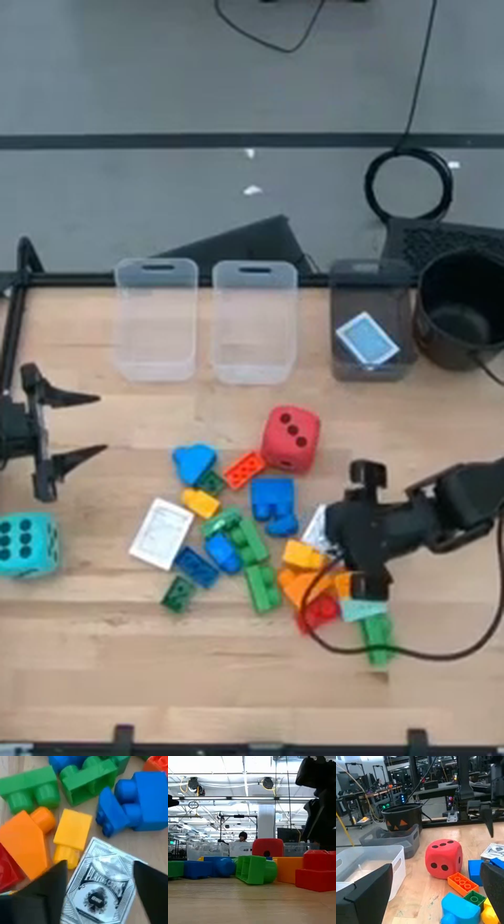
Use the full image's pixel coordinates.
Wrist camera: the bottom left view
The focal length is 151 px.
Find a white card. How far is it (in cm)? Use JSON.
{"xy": [98, 884], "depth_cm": 14.3}
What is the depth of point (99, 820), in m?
0.17
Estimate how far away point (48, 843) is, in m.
0.17
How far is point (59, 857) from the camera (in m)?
0.14
